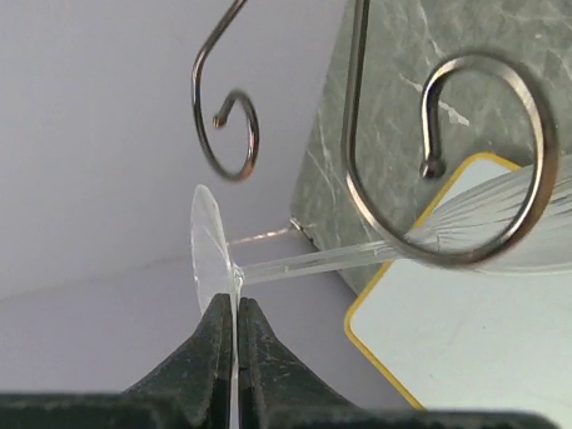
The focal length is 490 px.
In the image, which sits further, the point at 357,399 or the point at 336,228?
the point at 336,228

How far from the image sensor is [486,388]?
38.2cm

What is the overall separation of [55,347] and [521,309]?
0.489 metres

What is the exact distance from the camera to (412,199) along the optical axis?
0.570 meters

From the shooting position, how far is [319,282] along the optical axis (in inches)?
28.93

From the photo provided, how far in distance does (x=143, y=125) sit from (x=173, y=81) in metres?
0.061

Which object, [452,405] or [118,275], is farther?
[118,275]

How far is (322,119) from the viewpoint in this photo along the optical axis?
2.237 feet

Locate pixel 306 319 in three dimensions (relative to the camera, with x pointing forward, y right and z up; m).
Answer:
(0.671, 0.027, -0.144)

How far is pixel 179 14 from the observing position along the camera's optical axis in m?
0.507

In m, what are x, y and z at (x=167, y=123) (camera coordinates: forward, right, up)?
(0.574, -0.141, 0.108)

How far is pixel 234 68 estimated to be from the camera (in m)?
0.581

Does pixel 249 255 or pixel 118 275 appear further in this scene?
pixel 249 255

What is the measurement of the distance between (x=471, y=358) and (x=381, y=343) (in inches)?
3.16

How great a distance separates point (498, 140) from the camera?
1.541 ft

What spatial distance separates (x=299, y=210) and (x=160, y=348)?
1.000ft

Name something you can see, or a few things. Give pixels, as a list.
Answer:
- wine glass (343, 260)

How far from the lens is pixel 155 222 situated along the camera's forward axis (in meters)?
0.655
